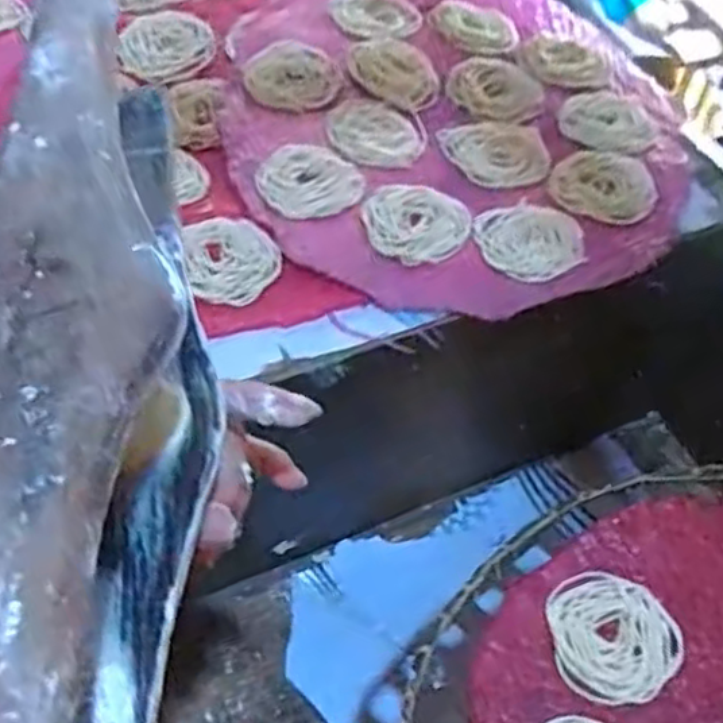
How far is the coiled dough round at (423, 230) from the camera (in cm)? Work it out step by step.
Opposite edges: (361, 221), (472, 221)
Actual span ≈ 7.5 cm
Span in the image = 472 − 361 = 111 px
Focal length ≈ 880 px
Distance from the camera = focal length × actual span ÷ span in the image = 880 × 7.5 ÷ 111 = 59.5 cm
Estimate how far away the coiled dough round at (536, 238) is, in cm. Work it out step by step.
Opposite edges: (472, 238), (584, 238)
Actual span ≈ 7.6 cm
Span in the image = 584 − 472 = 112 px
Distance from the camera = focal length × actual span ÷ span in the image = 880 × 7.6 ÷ 112 = 59.7 cm
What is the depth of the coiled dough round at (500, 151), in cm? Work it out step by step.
Opposite edges: (444, 155), (550, 155)
Actual span ≈ 7.7 cm
Span in the image = 550 − 444 = 106 px
Distance from the camera = focal length × actual span ÷ span in the image = 880 × 7.7 ÷ 106 = 63.9 cm
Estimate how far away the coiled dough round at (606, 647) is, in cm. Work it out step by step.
Opposite edges: (550, 639), (684, 639)
Actual span ≈ 7.3 cm
Span in the image = 684 − 550 = 134 px
Distance from the camera = focal length × actual span ÷ span in the image = 880 × 7.3 ÷ 134 = 47.9 cm
